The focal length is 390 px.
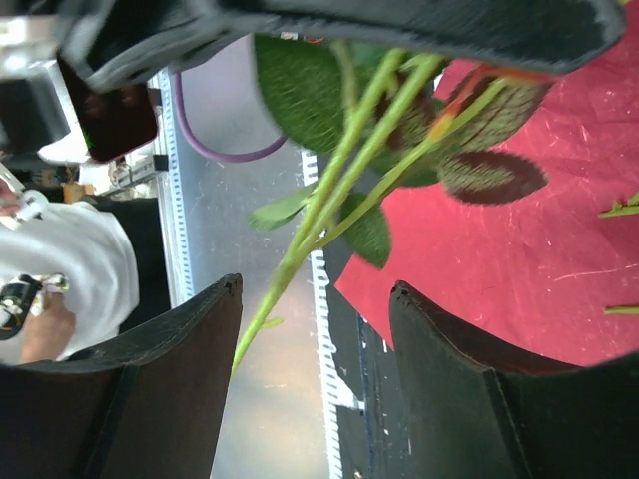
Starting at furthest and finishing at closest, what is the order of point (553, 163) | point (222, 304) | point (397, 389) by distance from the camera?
1. point (397, 389)
2. point (553, 163)
3. point (222, 304)

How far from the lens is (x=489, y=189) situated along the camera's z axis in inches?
4.57

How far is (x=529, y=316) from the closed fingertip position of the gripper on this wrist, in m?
0.186

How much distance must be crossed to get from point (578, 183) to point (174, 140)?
0.615 m

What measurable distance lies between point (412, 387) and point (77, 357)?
0.084 m

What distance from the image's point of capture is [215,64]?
536 millimetres

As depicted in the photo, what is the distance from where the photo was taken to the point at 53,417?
50 mm

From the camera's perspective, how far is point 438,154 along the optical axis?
0.114 m

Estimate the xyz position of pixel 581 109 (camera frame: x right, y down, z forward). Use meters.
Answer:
(0.150, -0.075, 0.223)

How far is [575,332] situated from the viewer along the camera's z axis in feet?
0.794

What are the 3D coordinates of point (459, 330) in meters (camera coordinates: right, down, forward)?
(0.033, 0.022, 0.093)

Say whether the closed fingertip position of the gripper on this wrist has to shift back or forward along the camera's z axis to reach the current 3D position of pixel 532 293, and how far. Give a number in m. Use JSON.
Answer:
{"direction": "forward", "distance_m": 0.109}

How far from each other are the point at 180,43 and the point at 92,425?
0.086m

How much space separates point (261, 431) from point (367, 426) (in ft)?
0.795

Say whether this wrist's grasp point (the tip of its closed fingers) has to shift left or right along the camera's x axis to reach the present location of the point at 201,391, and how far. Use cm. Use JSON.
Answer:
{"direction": "left", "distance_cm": 2.8}

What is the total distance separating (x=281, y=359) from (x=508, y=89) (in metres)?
0.460

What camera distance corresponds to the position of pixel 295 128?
0.121m

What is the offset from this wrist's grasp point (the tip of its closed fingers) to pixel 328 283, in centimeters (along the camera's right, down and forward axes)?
(1.1, 2.9, 26.2)

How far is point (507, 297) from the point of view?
0.893 feet

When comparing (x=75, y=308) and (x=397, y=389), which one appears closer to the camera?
(x=397, y=389)

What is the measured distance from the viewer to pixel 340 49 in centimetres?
11.0

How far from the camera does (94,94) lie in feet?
0.451

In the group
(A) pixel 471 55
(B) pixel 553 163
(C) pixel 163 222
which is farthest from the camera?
(C) pixel 163 222

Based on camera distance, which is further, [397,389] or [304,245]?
[397,389]

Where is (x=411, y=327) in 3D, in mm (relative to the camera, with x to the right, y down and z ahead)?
(26, 25, 111)

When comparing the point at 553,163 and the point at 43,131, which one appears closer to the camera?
the point at 43,131

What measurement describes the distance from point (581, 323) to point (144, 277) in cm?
92.0
